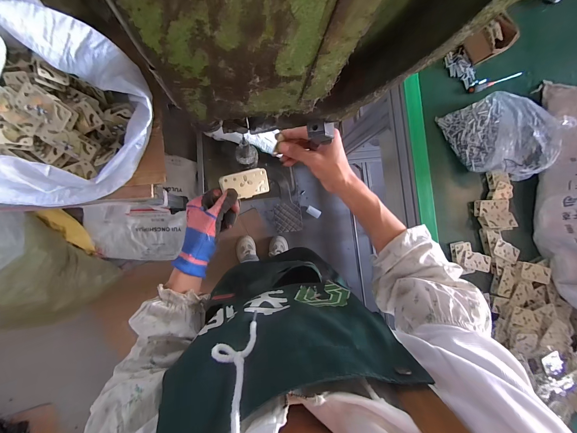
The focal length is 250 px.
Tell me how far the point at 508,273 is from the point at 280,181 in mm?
903

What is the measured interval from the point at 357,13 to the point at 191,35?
0.226 feet

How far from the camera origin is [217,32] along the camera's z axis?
0.340 feet

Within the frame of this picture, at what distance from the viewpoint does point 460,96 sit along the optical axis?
67.1 centimetres

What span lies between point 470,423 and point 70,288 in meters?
1.377

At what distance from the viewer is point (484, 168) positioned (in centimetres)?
62.7

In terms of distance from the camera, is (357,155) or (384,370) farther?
(357,155)

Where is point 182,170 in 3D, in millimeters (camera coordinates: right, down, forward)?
(-562, -245, 1327)

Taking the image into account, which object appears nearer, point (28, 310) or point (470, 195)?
point (470, 195)

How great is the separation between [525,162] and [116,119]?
2.878 feet

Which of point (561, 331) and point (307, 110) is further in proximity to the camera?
point (561, 331)

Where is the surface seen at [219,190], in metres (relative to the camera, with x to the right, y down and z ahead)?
(-0.116, -0.044, 0.425)

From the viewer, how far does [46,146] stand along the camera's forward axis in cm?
46.1

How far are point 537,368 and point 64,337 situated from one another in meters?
2.066

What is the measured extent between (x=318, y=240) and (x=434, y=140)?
886 mm

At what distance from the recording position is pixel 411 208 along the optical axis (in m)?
0.672

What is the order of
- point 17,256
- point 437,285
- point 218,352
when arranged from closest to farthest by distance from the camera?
point 218,352, point 437,285, point 17,256

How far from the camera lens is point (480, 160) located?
0.629 metres

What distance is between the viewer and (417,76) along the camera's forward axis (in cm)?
64.9

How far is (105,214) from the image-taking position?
1157mm

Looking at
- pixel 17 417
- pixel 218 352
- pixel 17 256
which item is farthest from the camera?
pixel 17 417

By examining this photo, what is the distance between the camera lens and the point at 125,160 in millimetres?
456

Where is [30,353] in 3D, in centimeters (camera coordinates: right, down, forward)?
(-140.1, 74.4, 136.4)
